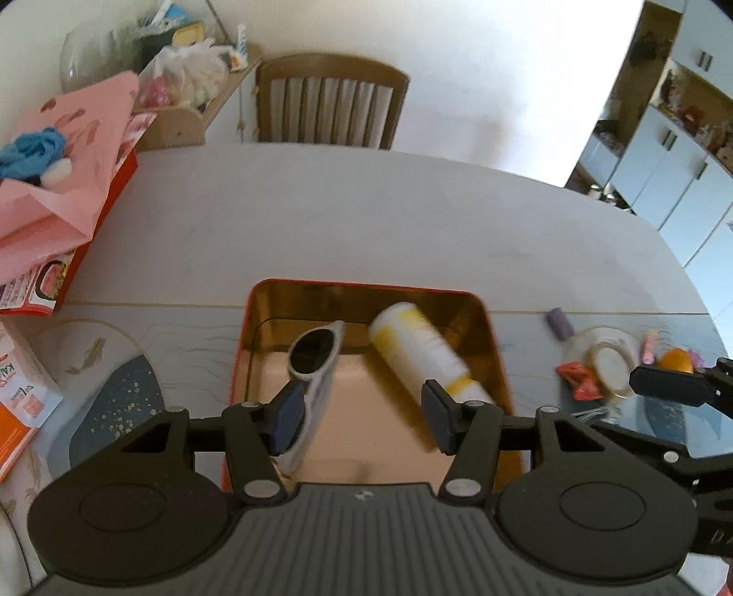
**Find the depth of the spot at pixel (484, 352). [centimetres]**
25.4

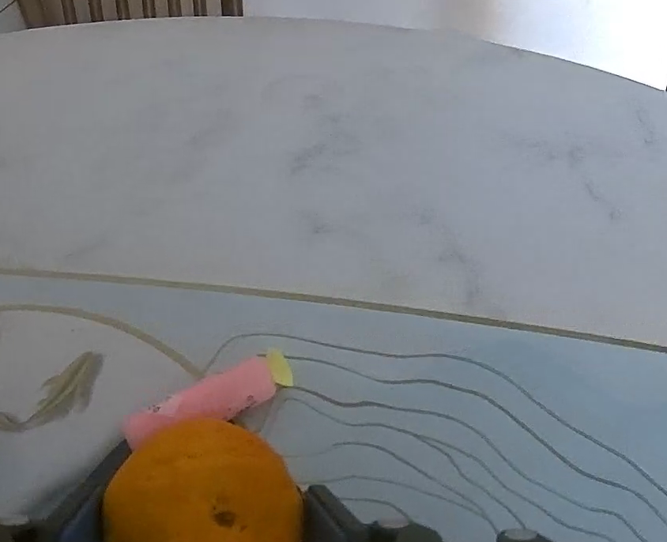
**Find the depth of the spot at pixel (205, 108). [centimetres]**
34.1

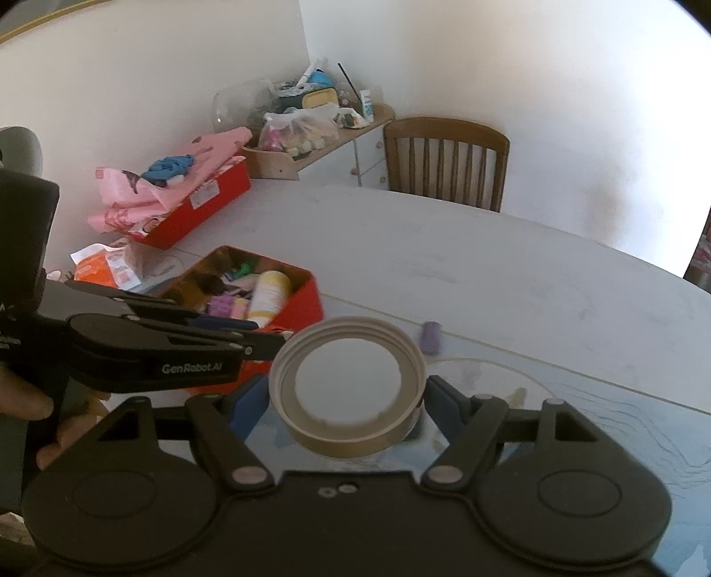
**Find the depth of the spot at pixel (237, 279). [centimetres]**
44.3

